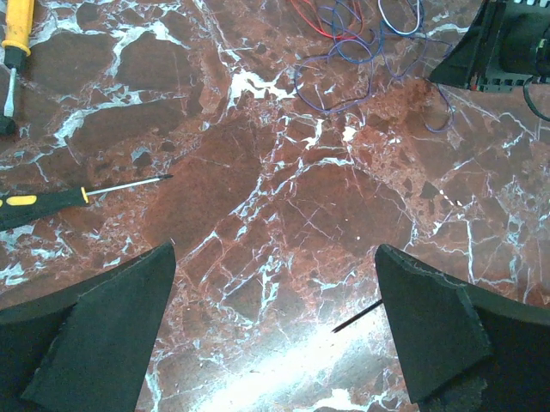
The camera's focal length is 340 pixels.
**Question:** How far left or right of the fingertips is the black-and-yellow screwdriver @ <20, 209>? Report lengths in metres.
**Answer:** Left: 0.192 metres.

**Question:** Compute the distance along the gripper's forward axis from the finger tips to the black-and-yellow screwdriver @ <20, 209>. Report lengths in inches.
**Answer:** Roughly 3.2 inches.

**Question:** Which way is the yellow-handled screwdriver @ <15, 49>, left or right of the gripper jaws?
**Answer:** Left.

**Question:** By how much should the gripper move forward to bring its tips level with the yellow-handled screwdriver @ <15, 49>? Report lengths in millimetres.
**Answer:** Roughly 198 millimetres.

